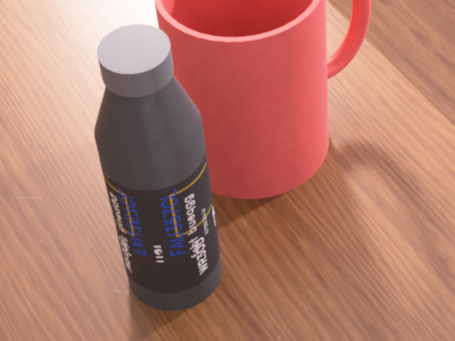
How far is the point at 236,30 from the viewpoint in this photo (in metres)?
0.634

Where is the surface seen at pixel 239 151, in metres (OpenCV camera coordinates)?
(0.006, -0.009, 0.590)

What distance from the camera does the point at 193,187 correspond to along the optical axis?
51.7cm

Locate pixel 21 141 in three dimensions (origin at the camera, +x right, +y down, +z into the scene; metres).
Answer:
(-0.115, -0.016, 0.658)

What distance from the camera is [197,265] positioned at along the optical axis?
554mm

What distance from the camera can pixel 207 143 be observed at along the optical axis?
594 millimetres

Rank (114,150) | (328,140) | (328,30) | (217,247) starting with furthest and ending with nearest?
(328,30) → (328,140) → (217,247) → (114,150)

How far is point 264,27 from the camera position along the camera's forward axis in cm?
63.2

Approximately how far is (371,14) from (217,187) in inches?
45.92

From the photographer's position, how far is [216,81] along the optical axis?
0.556 meters

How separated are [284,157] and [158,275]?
0.095 meters

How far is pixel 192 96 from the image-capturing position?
0.574 metres

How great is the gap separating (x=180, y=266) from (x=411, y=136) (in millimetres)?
164

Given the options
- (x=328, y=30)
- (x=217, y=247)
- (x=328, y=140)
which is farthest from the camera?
(x=328, y=30)

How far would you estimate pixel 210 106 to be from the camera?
0.571m

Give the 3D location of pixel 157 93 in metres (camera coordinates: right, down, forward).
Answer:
(-0.029, -0.032, 0.481)

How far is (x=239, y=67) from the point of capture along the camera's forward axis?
0.547 metres

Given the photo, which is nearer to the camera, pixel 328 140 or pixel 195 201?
pixel 195 201

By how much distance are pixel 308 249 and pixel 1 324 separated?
0.156 metres

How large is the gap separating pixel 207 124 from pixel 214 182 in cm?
4.4

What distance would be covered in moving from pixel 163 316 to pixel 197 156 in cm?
10.1
